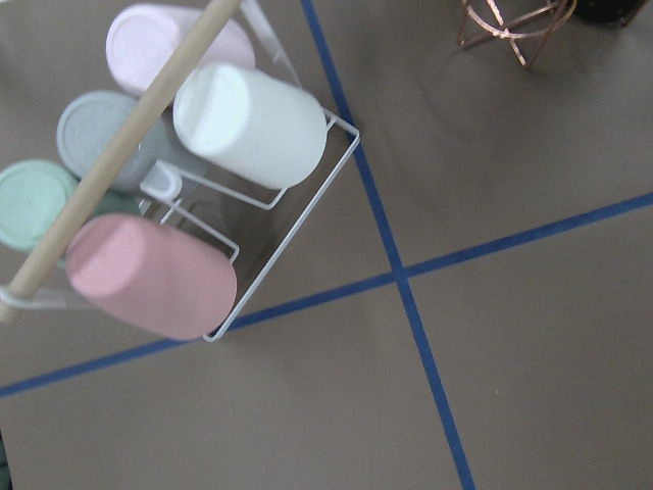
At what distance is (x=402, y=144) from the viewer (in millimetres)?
399

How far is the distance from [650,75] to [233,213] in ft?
1.183

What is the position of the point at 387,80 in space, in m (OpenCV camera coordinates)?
(0.050, -0.141, 0.398)

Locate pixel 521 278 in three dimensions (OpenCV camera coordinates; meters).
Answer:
(0.161, 0.025, 0.393)

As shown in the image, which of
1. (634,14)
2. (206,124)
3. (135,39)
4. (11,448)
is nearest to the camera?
(206,124)

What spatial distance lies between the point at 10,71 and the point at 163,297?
1.002 ft

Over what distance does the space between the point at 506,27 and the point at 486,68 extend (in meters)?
0.037

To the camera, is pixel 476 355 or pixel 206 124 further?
pixel 476 355

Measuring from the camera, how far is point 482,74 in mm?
391

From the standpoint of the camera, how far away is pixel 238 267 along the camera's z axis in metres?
0.414

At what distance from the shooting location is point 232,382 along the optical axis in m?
0.417

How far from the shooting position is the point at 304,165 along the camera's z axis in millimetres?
298

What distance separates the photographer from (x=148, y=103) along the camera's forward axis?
252 mm

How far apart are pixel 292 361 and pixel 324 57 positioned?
10.29 inches

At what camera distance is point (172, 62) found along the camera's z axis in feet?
0.826

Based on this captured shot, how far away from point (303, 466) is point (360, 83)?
0.333 m

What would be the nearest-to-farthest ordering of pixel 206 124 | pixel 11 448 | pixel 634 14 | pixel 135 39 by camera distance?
pixel 206 124 → pixel 135 39 → pixel 634 14 → pixel 11 448

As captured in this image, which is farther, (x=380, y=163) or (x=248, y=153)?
(x=380, y=163)

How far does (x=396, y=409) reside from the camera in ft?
1.329

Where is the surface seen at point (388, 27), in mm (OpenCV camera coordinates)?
(51, -185, 397)

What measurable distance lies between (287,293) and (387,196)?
4.70 inches

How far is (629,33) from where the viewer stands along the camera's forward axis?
1.247 ft

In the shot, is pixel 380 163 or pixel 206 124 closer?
pixel 206 124
